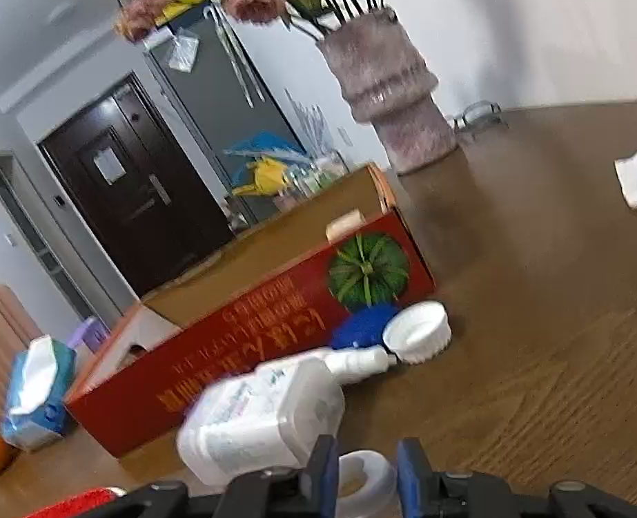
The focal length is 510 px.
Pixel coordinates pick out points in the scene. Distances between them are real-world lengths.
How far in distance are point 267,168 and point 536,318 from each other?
8.877 ft

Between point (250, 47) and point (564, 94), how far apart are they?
8.426ft

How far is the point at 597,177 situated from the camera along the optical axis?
383 mm

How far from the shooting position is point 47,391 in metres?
0.58

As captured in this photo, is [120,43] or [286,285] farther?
[120,43]

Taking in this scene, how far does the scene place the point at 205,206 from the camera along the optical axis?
4.92 metres

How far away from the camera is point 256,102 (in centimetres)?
316.9

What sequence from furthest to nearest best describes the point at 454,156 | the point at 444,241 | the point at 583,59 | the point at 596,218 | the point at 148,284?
1. the point at 148,284
2. the point at 454,156
3. the point at 583,59
4. the point at 444,241
5. the point at 596,218

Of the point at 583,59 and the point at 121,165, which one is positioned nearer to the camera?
the point at 583,59

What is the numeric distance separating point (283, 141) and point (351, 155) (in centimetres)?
83.9

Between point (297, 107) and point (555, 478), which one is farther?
point (297, 107)

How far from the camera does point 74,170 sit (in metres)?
4.59

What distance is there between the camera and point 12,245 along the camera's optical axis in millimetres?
3102

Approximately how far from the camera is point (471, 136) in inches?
29.56

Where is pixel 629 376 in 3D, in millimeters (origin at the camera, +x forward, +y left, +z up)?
(190, -135, -48)

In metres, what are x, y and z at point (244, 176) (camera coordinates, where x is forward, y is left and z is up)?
(3.106, 0.453, 0.508)

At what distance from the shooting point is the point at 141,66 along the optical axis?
4498mm

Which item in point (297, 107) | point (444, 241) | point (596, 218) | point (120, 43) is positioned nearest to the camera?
point (596, 218)

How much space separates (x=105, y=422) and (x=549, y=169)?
47.0cm

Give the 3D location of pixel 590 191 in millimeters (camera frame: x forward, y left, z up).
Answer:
(368, -214, 59)

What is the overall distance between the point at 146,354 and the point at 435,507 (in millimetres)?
332

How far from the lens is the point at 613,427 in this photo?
17.3cm

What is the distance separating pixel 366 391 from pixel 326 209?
0.30m
